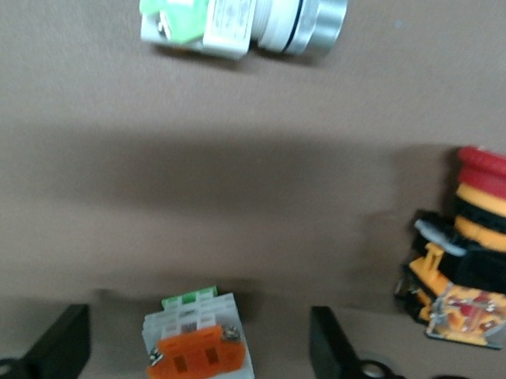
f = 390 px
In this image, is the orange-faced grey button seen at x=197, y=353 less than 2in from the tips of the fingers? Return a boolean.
true
